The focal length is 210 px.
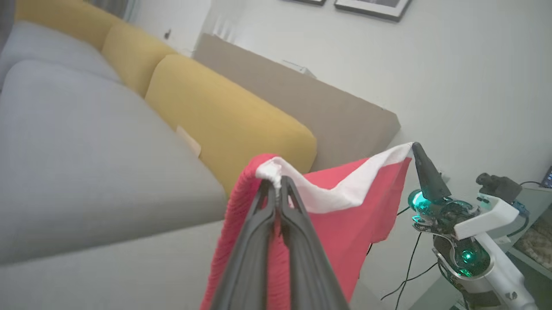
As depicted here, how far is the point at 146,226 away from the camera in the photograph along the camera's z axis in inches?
21.21

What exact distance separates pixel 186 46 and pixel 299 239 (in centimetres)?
204.3

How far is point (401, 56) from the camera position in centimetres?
103.4

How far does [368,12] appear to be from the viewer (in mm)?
1135

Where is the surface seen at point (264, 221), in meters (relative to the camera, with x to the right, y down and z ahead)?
(-0.004, 0.021, 0.075)

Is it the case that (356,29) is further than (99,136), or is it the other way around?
(356,29)

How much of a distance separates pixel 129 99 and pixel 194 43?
821 millimetres

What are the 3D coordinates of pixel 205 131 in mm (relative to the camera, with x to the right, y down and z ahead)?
(-325, -152, 963)

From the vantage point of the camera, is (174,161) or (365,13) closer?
(174,161)

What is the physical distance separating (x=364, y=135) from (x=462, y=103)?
1.520 feet

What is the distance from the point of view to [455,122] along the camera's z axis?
35.18 inches

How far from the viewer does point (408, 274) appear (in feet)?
3.121

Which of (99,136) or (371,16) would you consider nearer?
(99,136)

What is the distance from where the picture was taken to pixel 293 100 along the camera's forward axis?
1.089 metres

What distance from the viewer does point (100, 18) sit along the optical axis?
1867 millimetres

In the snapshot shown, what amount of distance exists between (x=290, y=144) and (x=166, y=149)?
0.469 metres

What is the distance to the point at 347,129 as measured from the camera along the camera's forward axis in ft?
3.019
